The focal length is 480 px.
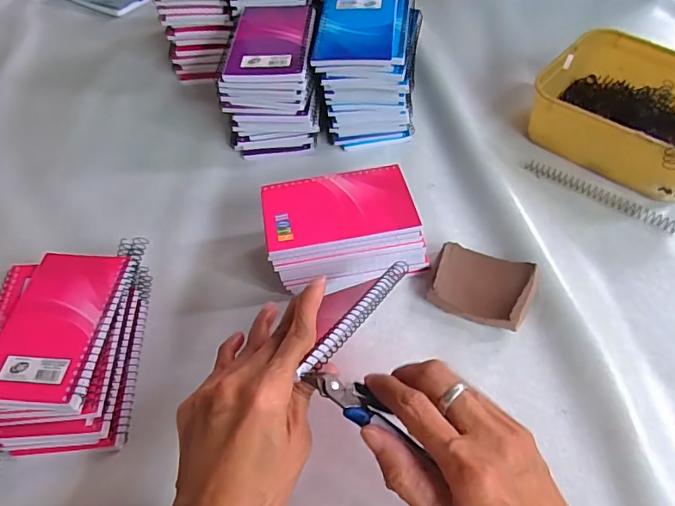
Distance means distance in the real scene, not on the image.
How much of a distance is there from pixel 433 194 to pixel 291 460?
342 mm

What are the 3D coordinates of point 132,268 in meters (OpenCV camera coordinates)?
(-0.188, 0.014, 0.439)

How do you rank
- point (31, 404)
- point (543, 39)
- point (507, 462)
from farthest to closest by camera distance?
point (543, 39)
point (31, 404)
point (507, 462)

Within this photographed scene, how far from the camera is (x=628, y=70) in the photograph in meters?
0.584

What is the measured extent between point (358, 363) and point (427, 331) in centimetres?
6.7

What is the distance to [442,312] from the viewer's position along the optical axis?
43.2 centimetres

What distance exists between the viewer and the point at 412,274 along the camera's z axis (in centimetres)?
45.3

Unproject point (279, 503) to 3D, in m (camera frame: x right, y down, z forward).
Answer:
(-0.030, 0.128, 0.244)

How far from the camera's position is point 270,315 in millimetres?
335

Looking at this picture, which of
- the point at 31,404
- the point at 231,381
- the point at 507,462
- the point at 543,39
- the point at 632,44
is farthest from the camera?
the point at 543,39

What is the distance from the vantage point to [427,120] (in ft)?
1.900

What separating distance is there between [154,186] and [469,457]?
45.8cm

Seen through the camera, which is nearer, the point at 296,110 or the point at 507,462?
the point at 507,462

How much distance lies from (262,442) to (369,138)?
412 mm

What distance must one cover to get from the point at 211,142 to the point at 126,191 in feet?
0.385

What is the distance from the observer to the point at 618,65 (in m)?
0.589

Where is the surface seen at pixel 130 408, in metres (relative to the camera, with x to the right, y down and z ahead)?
(-0.169, 0.127, 0.390)

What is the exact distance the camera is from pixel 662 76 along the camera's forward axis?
0.563 m

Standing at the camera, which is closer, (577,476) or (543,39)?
(577,476)

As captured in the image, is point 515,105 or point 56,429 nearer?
point 56,429

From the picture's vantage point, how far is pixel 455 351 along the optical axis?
408 millimetres

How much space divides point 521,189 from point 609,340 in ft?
0.586

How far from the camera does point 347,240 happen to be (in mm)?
407
